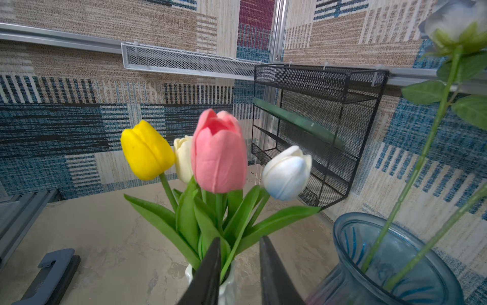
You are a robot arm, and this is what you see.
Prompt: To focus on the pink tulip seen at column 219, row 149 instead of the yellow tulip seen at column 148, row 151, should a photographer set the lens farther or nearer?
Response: Nearer

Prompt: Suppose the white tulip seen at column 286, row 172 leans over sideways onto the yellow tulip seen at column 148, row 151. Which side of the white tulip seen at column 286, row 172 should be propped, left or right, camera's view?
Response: Left

